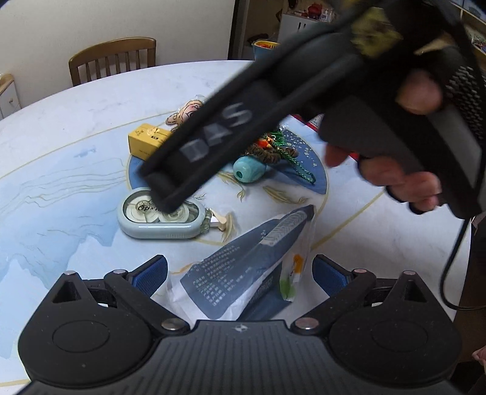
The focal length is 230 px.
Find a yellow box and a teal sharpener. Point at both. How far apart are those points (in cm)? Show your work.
Yellow box: at (149, 141), depth ≈ 22.8 cm
Teal sharpener: at (249, 172), depth ≈ 23.4 cm
Difference in the image plane ≈ 11.4 cm
Depth difference = 23.4 - 22.8 = 0.6 cm
Straight-line distance = √(difference in the image plane² + depth difference²) = √(11.4² + 0.6²) = 11.4 cm
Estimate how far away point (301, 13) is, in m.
1.867
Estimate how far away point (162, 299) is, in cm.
15.1
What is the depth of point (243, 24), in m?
2.393
